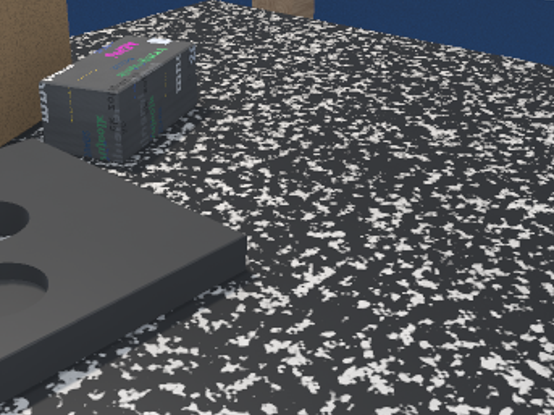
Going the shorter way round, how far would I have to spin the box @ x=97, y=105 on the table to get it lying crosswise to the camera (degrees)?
71

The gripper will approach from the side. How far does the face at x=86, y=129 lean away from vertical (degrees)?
0

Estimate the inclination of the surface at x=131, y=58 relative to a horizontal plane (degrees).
0

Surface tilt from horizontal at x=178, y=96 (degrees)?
90

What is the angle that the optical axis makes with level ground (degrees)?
27

